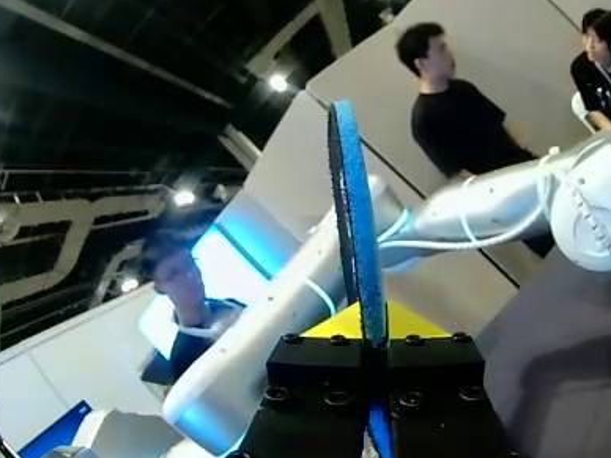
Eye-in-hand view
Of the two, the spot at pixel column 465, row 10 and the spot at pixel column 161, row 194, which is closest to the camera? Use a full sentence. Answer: When the spot at pixel column 465, row 10 and the spot at pixel column 161, row 194 are compared by distance to the camera, the closer is the spot at pixel column 465, row 10.
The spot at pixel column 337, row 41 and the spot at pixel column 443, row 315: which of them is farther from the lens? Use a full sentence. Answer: As for the spot at pixel column 337, row 41 and the spot at pixel column 443, row 315, the farther away is the spot at pixel column 337, row 41.
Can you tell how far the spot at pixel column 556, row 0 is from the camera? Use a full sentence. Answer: The distance between the lens and the spot at pixel column 556, row 0 is 1.16 meters.
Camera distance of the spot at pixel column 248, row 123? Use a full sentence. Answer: The spot at pixel column 248, row 123 is at a depth of 6.01 meters.
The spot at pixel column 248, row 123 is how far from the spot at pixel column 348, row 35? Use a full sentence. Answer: The actual distance between the spot at pixel column 348, row 35 and the spot at pixel column 248, row 123 is close to 2.46 meters.
